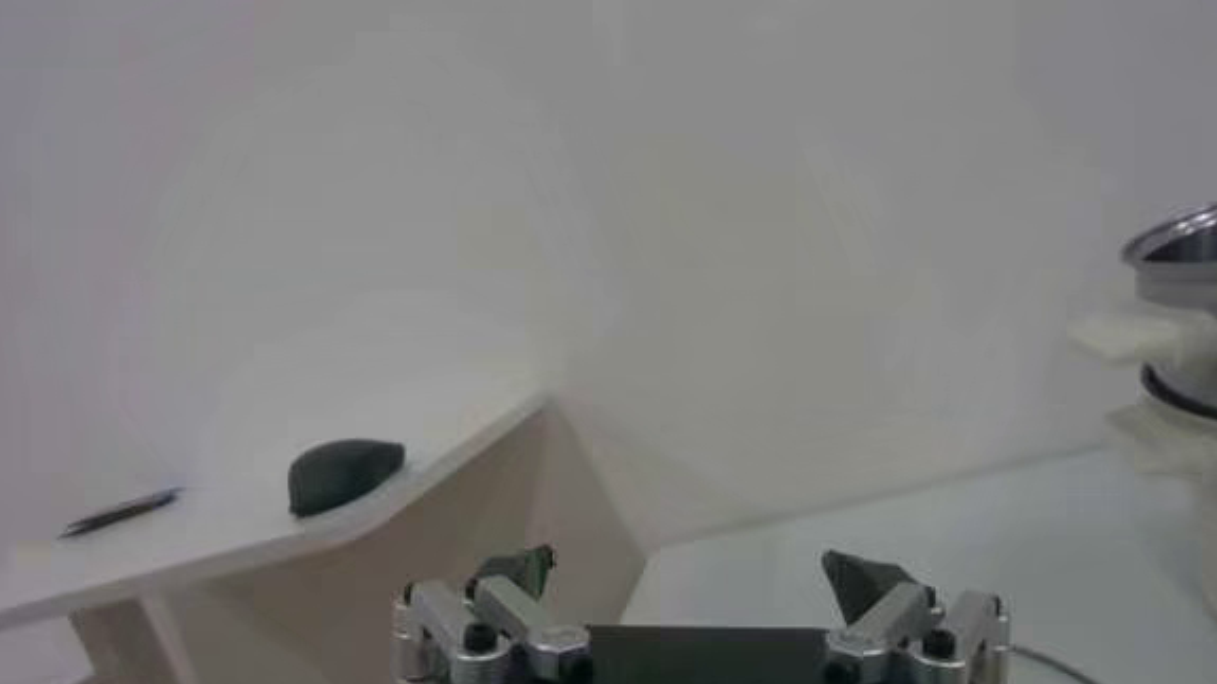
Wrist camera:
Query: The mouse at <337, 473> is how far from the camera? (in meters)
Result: 0.483
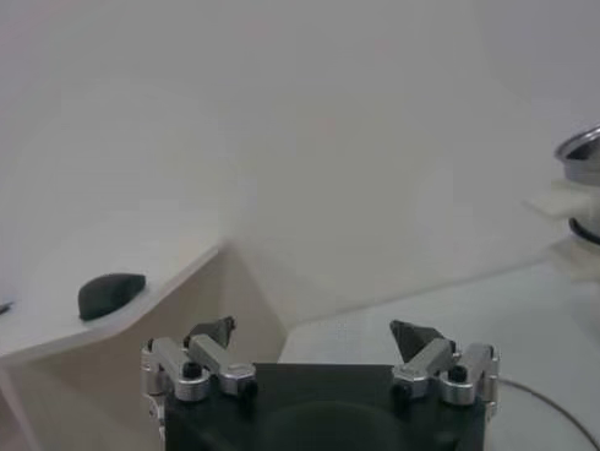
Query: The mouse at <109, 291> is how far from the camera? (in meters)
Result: 0.481
